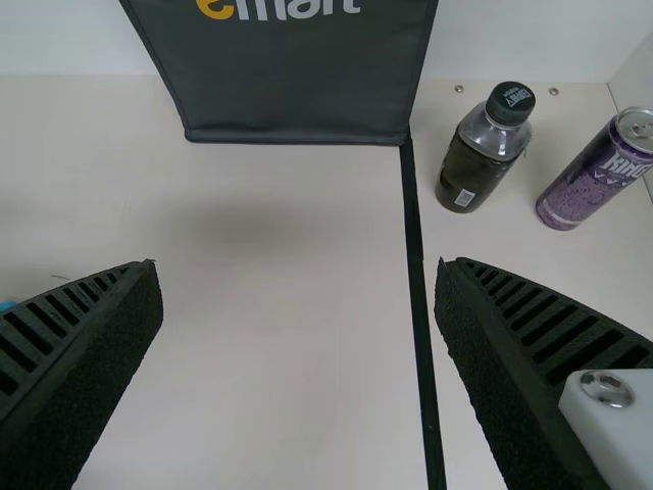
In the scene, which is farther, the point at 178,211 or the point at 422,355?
the point at 178,211

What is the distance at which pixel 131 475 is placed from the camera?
0.373 meters

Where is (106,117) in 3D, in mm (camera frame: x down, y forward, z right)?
(-177, 555, -308)

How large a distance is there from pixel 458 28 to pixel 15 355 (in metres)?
0.598

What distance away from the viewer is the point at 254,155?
532 mm

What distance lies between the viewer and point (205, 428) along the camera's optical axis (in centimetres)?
39.2

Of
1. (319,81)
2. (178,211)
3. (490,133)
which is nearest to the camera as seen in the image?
(490,133)

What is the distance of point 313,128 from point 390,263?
0.675 ft

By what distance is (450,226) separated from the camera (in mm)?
493

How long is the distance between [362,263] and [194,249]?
19.9 centimetres

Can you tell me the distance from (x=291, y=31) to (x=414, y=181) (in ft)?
0.766

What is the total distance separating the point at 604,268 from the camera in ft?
1.558

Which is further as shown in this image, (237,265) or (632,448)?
(237,265)

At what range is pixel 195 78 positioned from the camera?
452mm

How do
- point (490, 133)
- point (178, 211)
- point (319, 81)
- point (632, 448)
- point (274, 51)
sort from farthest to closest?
point (178, 211) → point (319, 81) → point (274, 51) → point (490, 133) → point (632, 448)

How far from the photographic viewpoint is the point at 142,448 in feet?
1.257

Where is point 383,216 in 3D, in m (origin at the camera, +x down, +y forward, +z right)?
(-0.034, 0.497, 0.069)

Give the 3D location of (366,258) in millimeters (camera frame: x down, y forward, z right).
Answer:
(17, 472, 46)

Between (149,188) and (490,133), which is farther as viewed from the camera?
(149,188)

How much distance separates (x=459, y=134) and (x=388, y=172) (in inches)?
5.23

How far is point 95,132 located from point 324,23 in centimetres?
35.5

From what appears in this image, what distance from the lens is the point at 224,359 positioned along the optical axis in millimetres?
420

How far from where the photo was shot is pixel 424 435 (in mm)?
393
